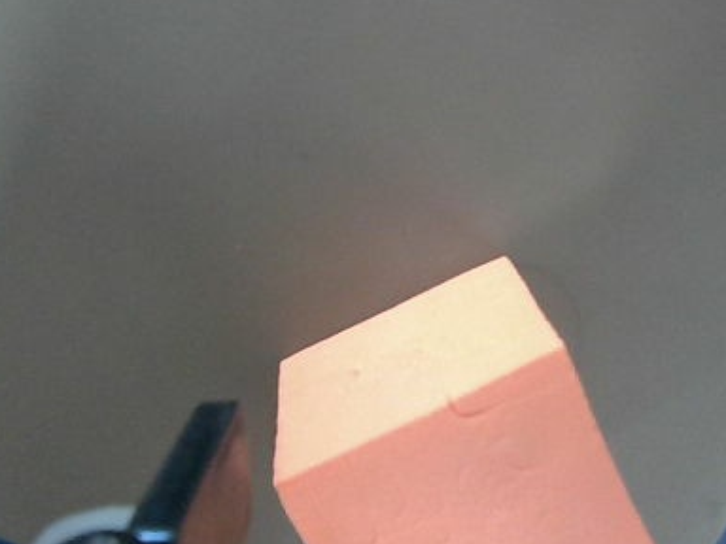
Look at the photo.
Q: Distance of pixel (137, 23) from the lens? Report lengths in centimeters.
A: That's 20.1 centimeters.
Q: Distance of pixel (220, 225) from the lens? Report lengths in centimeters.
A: That's 21.4 centimeters.
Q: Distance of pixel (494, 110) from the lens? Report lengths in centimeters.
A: That's 20.8 centimeters.
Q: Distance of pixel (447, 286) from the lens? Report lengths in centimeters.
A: That's 21.5 centimeters.
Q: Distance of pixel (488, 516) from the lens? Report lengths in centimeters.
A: That's 16.5 centimeters.
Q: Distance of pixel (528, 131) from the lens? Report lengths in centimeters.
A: That's 21.0 centimeters.
